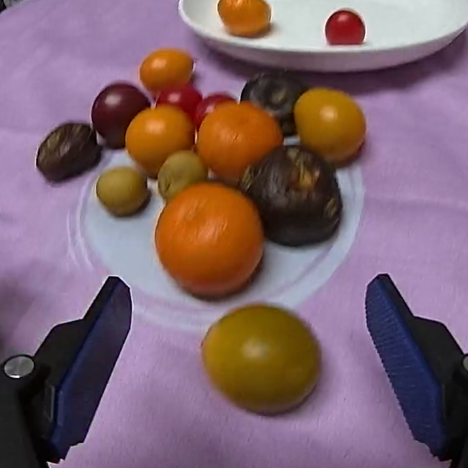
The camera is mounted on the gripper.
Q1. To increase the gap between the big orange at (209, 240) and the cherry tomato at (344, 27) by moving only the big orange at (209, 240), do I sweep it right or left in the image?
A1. left

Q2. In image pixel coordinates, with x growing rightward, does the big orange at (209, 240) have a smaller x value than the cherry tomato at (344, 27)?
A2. yes

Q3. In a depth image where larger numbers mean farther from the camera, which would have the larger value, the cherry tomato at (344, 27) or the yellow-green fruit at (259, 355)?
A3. the cherry tomato

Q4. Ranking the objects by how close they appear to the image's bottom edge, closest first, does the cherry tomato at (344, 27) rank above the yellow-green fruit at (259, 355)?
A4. no

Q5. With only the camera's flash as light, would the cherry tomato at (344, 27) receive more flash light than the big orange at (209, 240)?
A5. no

